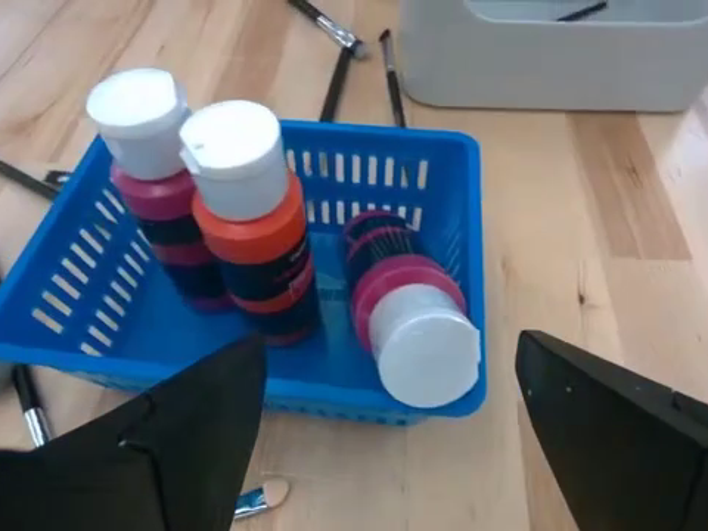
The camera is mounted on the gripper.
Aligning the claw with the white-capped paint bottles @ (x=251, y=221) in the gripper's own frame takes 4.1 centimeters to the left and 2.1 centimeters up.
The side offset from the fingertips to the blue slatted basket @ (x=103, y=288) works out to 11.0 centimeters to the left.
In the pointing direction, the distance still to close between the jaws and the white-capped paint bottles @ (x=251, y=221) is 3.9 centimeters.
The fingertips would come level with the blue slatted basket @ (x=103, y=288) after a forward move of 7.7 centimeters.
